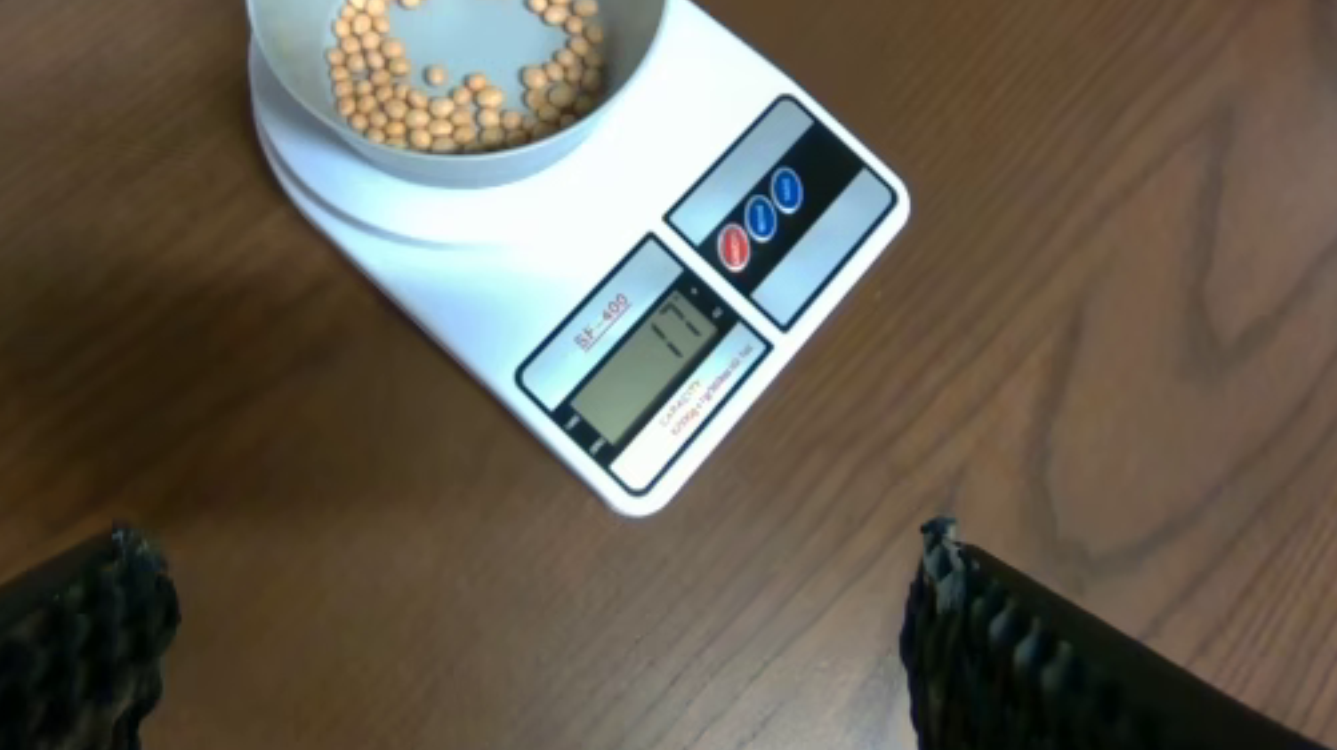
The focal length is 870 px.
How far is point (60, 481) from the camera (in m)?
0.277
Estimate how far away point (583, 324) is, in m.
0.277
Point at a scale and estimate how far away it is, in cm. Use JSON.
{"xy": [625, 284], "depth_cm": 28.3}
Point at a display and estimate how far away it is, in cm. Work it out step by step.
Pixel: (665, 345)
Opposite edges: (592, 424), (698, 307)
Apparent size = √((698 - 592)² + (424 - 307)²) = 158 px
True size ≈ 5.2 cm
Distance = focal length · true size / apparent size = 870 · 5.2 / 158 = 28.6 cm
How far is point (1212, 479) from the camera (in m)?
0.288
